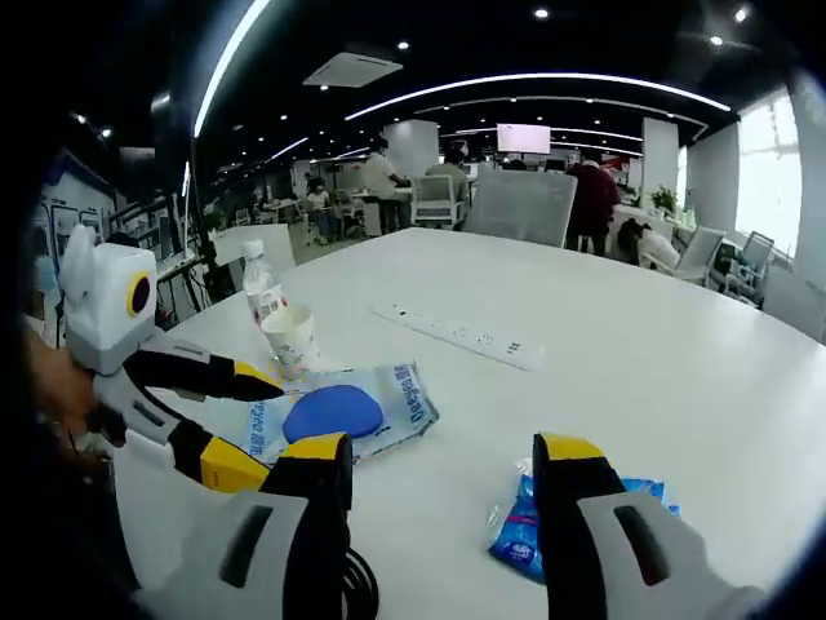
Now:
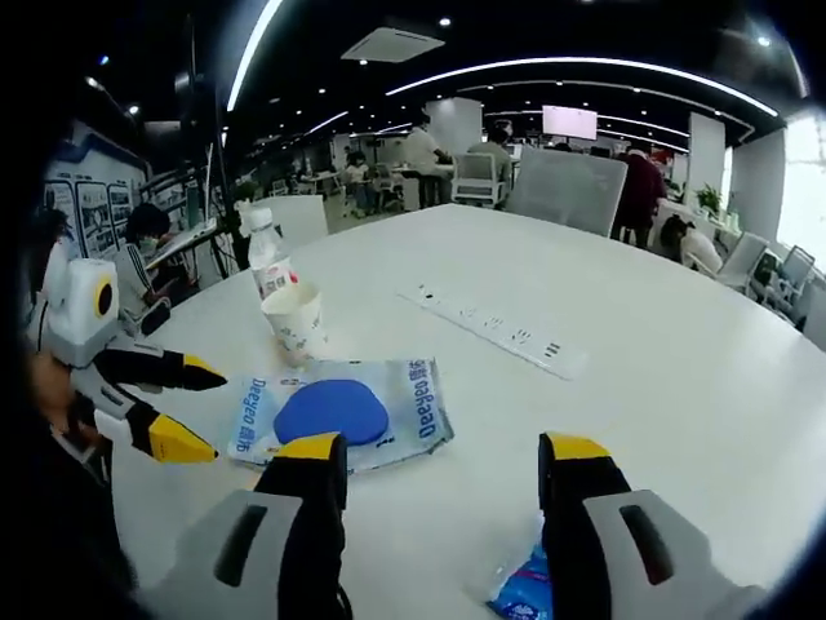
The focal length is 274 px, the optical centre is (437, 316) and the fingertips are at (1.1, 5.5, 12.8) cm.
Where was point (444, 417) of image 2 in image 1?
[429, 404]
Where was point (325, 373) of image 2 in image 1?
[322, 382]
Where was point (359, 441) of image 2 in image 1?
[360, 433]
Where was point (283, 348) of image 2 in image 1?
[280, 363]
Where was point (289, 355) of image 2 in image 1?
[287, 370]
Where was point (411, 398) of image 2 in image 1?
[400, 393]
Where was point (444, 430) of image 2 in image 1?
[430, 414]
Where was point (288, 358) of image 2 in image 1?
[286, 372]
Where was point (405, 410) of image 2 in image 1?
[397, 403]
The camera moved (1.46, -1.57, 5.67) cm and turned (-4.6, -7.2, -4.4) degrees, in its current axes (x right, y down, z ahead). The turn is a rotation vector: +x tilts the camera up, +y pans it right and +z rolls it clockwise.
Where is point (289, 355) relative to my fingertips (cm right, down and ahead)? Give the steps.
Match in image 1: (287, 370)
Lens distortion: too large to triangulate
Depth: about 28.7 cm
Right of the camera: about -17.4 cm
Down from the camera: about 4.6 cm
From the fingertips = (right, down, depth) - fingertips = (-17.4, 4.6, 28.7) - (1.1, 5.5, 12.8) = (-18.5, -0.9, 15.9) cm
Between the fingers? no
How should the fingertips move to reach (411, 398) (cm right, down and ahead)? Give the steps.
Match in image 1: (400, 393)
Lens distortion: small
With the camera's turn undone = (400, 393) rotated by (4.6, 7.2, 4.4) degrees = (430, 367)
Shift in y = 367 - 398 = -31 px
Pixels from centre = 367 - 316 = 51 px
Depth = (focal length * move down - pixels from centre * move ahead) / shift = (274 * (-1.57) - 51 * 5.67) / (-31) = (-430.18 - 289.17) / (-31) = -719.35 / (-31) = 23.2 cm
Right of the camera: about -2.3 cm
Down from the camera: about 7.1 cm
From the fingertips = (right, down, depth) - fingertips = (-2.3, 7.1, 23.2) - (1.1, 5.5, 12.8) = (-3.4, 1.6, 10.4) cm
Between the fingers? no
